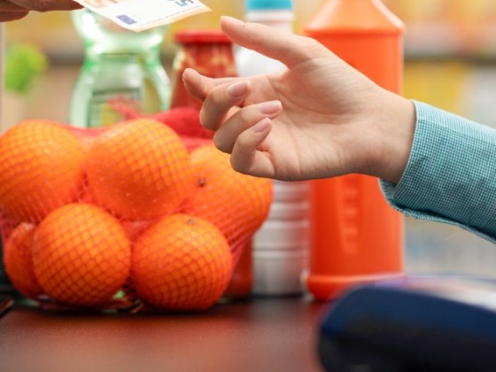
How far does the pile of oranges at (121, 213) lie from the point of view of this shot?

Close to 109.9 centimeters.

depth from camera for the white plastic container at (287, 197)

The white plastic container at (287, 197) sits about 124.8 centimeters away.

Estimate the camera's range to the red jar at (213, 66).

Roughly 118.8 centimeters.

